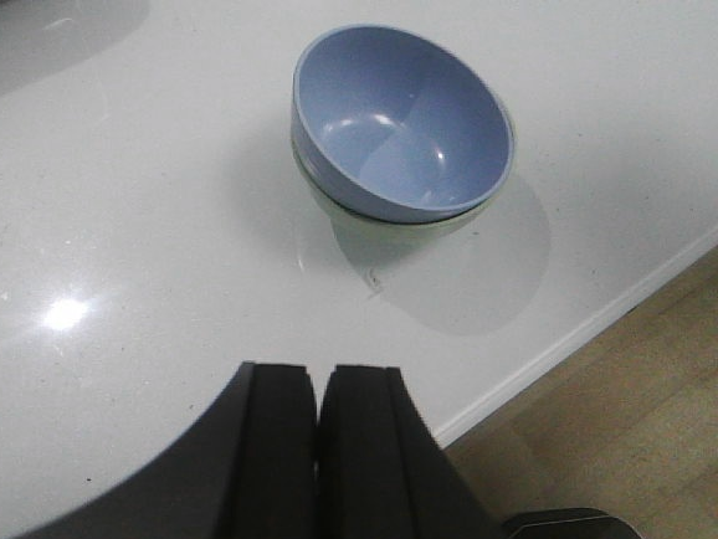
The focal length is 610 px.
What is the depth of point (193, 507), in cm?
7.1
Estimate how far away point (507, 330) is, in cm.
36.4
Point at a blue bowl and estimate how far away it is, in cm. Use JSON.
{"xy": [401, 135], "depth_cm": 41.2}
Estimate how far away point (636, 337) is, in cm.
121.0
